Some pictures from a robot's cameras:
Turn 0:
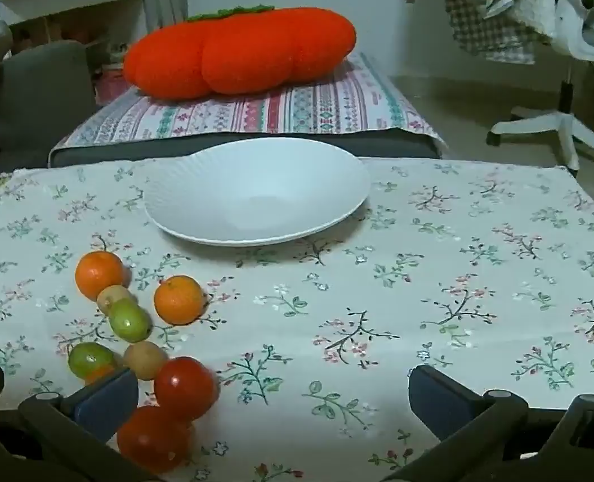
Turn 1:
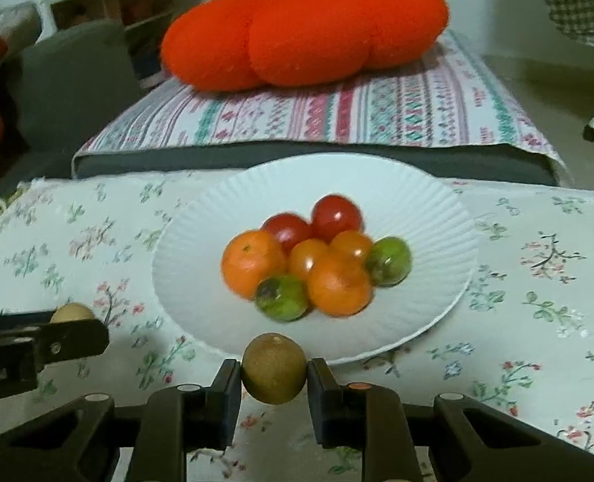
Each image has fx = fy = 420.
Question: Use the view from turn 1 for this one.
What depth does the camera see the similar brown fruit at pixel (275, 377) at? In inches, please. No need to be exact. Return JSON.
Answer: {"result_in": 5}

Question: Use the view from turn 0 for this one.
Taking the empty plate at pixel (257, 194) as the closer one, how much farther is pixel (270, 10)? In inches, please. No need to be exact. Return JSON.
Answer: {"result_in": 6}

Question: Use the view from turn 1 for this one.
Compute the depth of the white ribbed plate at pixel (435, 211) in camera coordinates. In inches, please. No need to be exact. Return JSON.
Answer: {"result_in": 11}

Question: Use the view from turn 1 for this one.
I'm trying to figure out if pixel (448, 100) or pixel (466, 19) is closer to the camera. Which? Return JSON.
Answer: {"result": "pixel (448, 100)"}

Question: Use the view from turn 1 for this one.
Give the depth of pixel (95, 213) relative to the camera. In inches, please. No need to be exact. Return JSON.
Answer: {"result_in": 16}

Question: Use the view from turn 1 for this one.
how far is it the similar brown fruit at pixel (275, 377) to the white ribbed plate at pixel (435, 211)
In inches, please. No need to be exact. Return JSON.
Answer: {"result_in": 8}

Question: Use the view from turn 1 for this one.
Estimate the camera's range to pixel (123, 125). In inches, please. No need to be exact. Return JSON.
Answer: {"result_in": 19}

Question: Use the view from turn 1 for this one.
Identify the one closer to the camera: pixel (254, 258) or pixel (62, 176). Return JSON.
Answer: {"result": "pixel (254, 258)"}

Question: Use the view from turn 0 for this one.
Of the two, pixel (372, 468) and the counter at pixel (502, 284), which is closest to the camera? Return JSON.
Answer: {"result": "pixel (372, 468)"}

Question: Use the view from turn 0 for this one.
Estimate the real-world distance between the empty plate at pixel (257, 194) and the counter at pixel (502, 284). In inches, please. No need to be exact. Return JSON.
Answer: {"result_in": 10}

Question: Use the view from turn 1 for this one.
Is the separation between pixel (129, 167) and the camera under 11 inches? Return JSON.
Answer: {"result": false}

